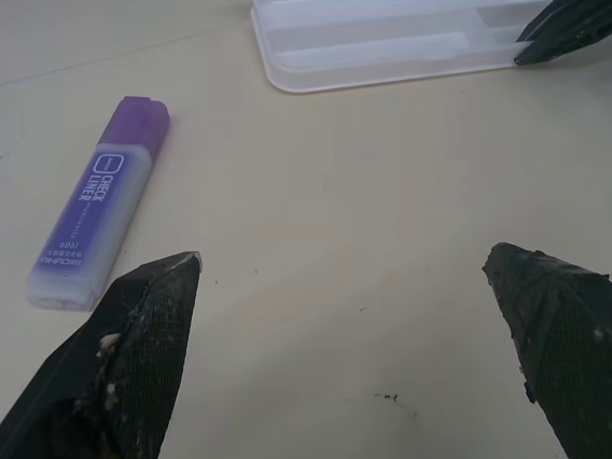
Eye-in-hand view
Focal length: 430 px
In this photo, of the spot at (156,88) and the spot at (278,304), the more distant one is the spot at (156,88).
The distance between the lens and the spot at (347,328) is 14.9 centimeters.
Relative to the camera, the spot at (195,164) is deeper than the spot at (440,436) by 7.8 centimeters.
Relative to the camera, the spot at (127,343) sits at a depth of 6.4 centimeters.
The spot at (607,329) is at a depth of 6.4 centimeters.
